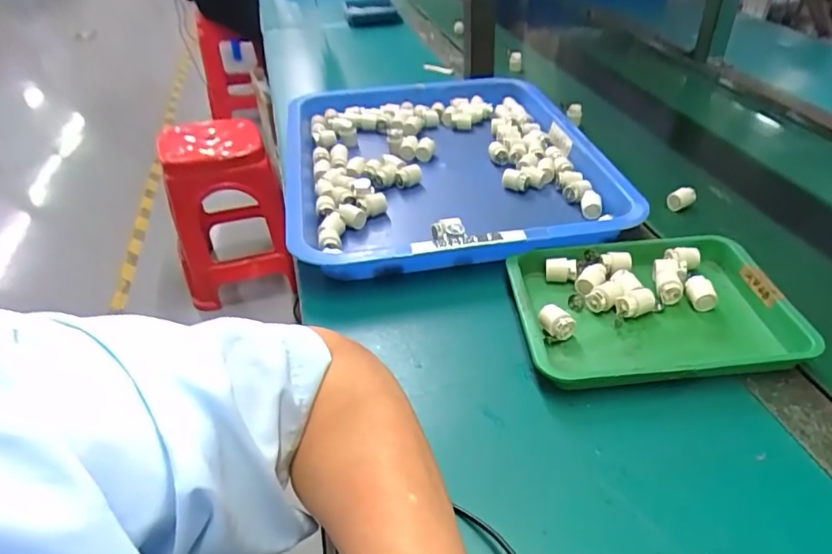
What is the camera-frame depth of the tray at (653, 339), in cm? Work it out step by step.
Edges: (529, 355), (815, 329)
Physical size parallel to the image plane ≈ 23.7 cm
Apparent size = sqrt((815 - 529)^2 + (355 - 329)^2) = 287 px
Focal length ≈ 540 px
Distance from the camera = focal length * physical size / apparent size = 540 * 23.7 / 287 = 44.6 cm
